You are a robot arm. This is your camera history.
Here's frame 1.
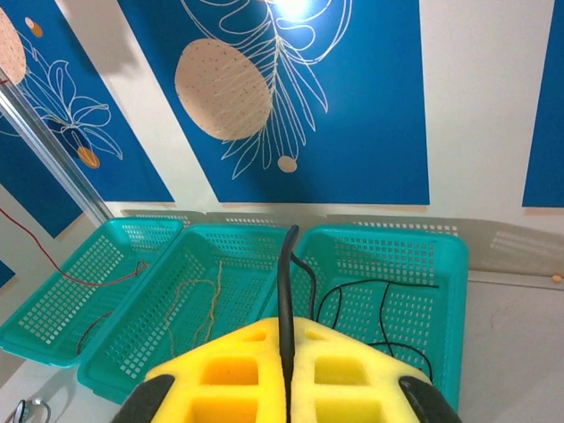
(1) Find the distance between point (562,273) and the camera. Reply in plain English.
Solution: Maybe 55.3 cm.
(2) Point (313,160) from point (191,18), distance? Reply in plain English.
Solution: The distance is about 27.7 cm.
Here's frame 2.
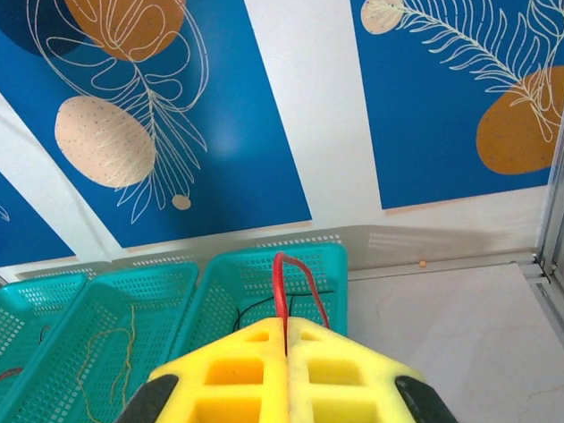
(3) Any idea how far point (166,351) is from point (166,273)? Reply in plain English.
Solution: Roughly 18.8 cm in a straight line.
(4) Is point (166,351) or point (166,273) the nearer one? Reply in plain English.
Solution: Should be point (166,351).
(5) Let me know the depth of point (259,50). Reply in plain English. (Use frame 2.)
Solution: Roughly 46.2 cm.
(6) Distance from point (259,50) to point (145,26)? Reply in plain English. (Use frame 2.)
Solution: Around 15.4 cm.
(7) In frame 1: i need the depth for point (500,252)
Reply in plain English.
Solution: Roughly 57.1 cm.
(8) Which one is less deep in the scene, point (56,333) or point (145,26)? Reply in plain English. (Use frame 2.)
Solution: Point (145,26), I think.
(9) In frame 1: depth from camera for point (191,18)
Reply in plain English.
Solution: That's 49.5 cm.
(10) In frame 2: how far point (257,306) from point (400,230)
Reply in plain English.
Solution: Around 30.5 cm.
